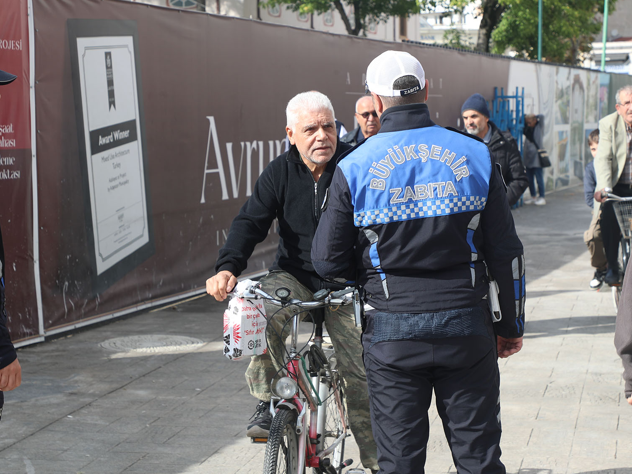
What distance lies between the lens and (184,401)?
20.0 ft

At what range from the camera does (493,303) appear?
10.7ft

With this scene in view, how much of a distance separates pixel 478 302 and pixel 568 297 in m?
6.71

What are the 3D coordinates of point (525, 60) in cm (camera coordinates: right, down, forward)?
(460, -388, 2030)

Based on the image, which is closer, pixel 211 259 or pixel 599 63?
pixel 211 259

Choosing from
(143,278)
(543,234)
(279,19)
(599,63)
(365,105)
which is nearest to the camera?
(365,105)

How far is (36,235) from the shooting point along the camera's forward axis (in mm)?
7346

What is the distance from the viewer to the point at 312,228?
4090mm

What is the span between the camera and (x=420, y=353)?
123 inches

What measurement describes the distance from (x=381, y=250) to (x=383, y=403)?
1.78 feet

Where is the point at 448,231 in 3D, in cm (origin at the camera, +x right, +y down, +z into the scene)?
(44, -2, 310)

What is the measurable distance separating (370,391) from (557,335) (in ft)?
16.3

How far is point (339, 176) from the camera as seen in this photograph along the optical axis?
10.5ft

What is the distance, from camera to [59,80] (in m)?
7.52

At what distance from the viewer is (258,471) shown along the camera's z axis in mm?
4812

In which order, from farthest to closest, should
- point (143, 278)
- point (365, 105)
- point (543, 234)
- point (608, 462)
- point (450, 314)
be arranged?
point (543, 234) → point (143, 278) → point (365, 105) → point (608, 462) → point (450, 314)

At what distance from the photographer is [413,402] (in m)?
3.20

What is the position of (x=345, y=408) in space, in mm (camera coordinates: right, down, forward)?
(133, 775, 4196)

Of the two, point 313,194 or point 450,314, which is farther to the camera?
point 313,194

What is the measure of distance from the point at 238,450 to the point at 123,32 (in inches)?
178

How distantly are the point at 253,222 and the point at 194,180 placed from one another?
5263mm

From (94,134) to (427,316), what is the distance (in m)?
5.45

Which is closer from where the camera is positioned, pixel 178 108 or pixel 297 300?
pixel 297 300
